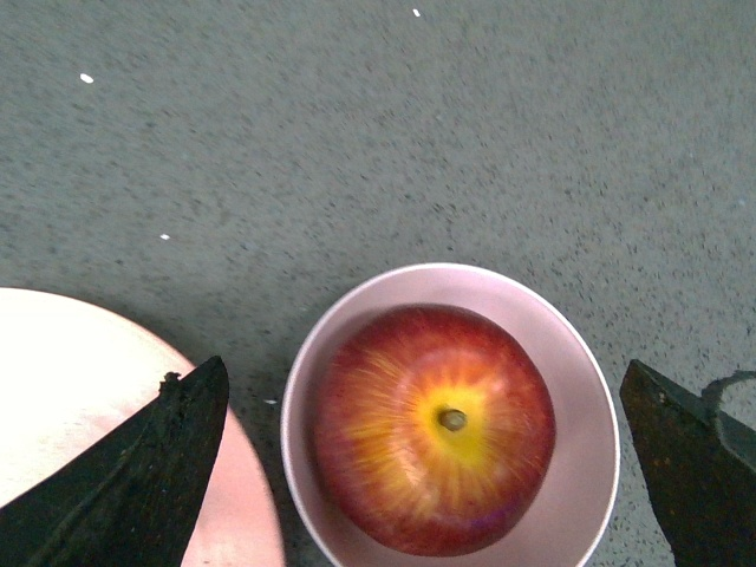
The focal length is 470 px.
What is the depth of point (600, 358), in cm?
23.6
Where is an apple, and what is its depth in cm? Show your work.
Position in the image: (434, 431)
Opposite edges: (318, 390), (546, 469)
Apparent span = √((546 − 318)² + (469 − 390)²) = 241 px
True span ≈ 7.4 cm
Depth = focal length × true span / apparent span = 470 × 7.4 / 241 = 14.4 cm
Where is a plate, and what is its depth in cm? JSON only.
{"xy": [83, 366], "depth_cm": 18.0}
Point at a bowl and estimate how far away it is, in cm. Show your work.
Position in the image: (560, 530)
Opposite edges: (282, 415), (614, 415)
Apparent span = 614 − 282 = 332 px
True span ≈ 12.2 cm
Depth = focal length × true span / apparent span = 470 × 12.2 / 332 = 17.3 cm
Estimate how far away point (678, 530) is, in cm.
8.4
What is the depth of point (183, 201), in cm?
23.3
